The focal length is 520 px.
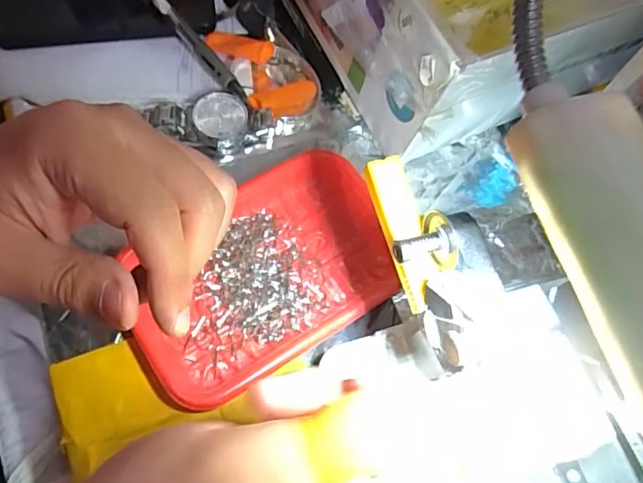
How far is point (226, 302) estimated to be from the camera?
30.8 cm

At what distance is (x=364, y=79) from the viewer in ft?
1.161

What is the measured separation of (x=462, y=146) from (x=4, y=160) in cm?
31.6

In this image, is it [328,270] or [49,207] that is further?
[328,270]

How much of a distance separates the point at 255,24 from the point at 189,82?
2.93 inches

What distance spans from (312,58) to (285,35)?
0.033m

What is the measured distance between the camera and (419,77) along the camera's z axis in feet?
0.927

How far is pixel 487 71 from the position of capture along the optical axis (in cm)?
27.7

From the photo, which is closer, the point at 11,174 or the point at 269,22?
the point at 11,174

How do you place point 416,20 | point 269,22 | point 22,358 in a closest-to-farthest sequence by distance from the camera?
point 416,20
point 22,358
point 269,22

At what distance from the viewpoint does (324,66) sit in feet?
1.311

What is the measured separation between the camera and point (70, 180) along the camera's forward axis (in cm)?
16.9

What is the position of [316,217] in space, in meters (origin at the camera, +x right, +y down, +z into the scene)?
(-0.004, -0.016, 0.348)

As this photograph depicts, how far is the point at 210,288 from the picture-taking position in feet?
1.012

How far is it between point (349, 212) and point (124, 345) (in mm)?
164

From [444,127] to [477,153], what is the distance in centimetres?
7.2

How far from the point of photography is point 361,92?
0.367 meters

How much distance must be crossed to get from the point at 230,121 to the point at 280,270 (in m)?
0.119

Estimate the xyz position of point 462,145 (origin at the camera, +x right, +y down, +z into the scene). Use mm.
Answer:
(106, -73, 397)

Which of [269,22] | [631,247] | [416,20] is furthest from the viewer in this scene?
[269,22]

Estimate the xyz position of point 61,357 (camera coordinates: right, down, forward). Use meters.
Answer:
(-0.149, 0.066, 0.287)

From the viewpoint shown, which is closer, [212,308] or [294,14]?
[212,308]

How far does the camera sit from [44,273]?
0.170 m
